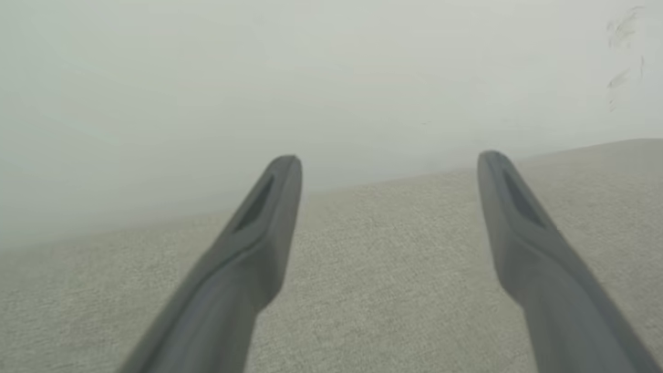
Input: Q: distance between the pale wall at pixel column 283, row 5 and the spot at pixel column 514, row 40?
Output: Roughly 322 mm.
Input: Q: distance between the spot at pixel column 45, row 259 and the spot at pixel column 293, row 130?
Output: Roughly 277 mm.
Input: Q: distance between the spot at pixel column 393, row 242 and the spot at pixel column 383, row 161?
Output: Roughly 288 mm.
